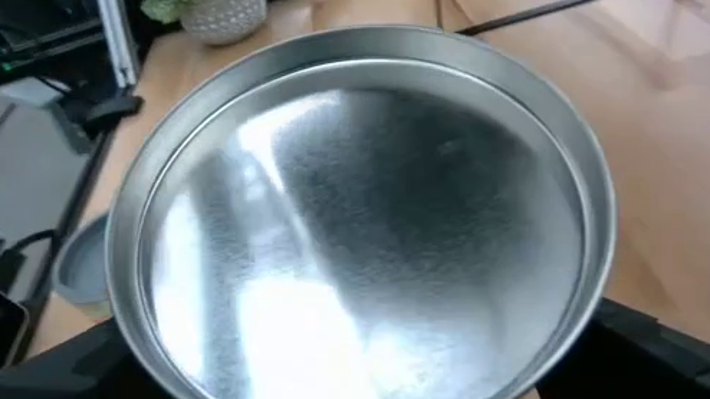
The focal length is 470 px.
the depth at pixel x=56, y=148? A rough figure will do. Use a full sentence.
Relative to the camera, pixel x=56, y=148 sits at a depth of 216 cm.
Which is at less depth: pixel x=673, y=221 or pixel x=245, y=172? Use a full sentence.
Checking pixel x=673, y=221 against pixel x=245, y=172, the one with less depth is pixel x=245, y=172.
camera distance: pixel x=306, y=16 less than the can at x=357, y=230? Yes or no?
no
Am I right that pixel x=131, y=45 is closer to the camera than pixel x=334, y=129, or not? Yes or no?
no
Checking: how far is pixel x=424, y=17 from my camera right now? A rough figure will do. Use a full sentence.
The camera sees pixel x=424, y=17 at a depth of 43 cm.
how far is it the can at x=357, y=230 to pixel x=245, y=172
A rough figure will do. Use a full sentence.
The Euclidean distance from the can at x=357, y=230 to pixel x=245, y=172 measures 3 cm.
Compute the norm of the vector from pixel x=131, y=45 to pixel x=334, y=129. A rough figure will do. Use a full sentence.
Pixel x=131, y=45 and pixel x=334, y=129 are 48 cm apart.
